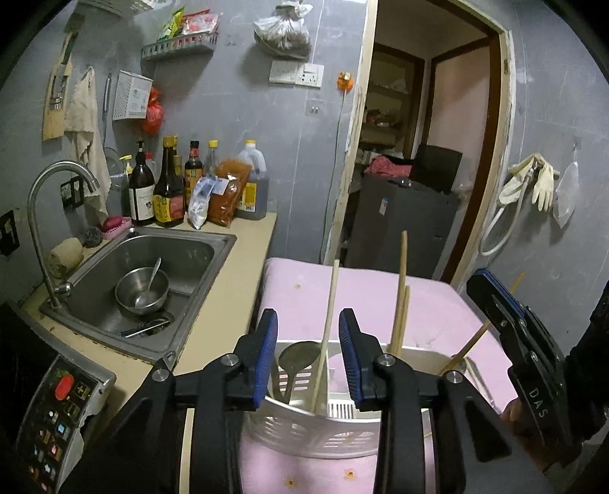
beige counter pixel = column 236, row 304
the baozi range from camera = Not found
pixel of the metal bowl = column 142, row 291
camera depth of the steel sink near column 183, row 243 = 56.9 centimetres
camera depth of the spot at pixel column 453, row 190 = 121.9 centimetres
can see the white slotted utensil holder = True
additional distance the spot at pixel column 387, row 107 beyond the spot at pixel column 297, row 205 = 90.4 centimetres
